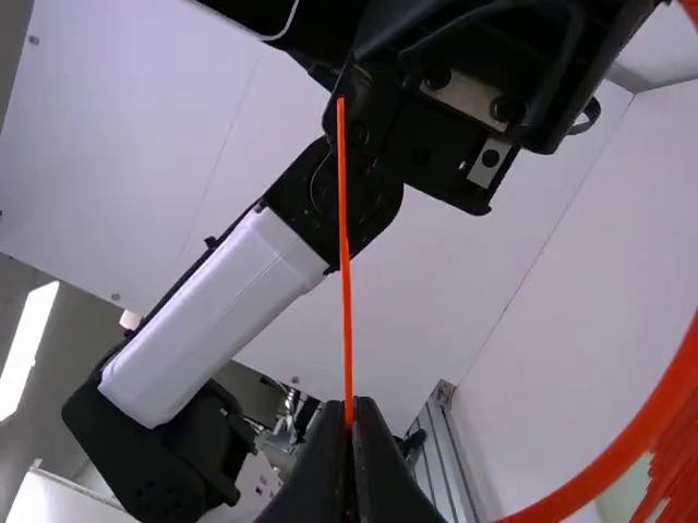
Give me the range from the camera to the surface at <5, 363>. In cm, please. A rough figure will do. 242 centimetres, roughly.
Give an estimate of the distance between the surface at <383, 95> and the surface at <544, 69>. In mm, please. 45 millimetres or so.
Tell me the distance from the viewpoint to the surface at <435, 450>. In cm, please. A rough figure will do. Around 73 centimetres.
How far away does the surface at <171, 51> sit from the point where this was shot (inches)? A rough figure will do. I'd say 29 inches.
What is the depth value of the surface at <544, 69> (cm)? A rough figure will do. Close to 11 centimetres.
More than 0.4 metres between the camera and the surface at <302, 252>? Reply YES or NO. NO
